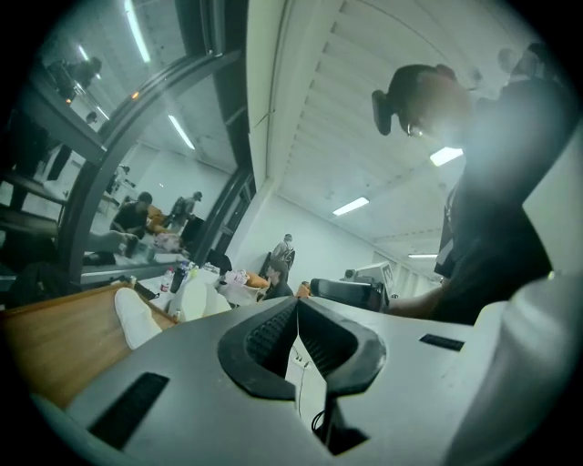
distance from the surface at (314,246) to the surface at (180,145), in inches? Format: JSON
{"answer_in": 219.7}
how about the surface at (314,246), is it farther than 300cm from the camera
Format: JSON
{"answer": true}
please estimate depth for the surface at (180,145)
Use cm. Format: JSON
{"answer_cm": 335.5}
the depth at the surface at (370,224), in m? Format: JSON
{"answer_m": 3.552}
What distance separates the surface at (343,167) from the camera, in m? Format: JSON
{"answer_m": 2.213}
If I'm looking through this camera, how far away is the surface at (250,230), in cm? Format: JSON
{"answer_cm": 295.5}
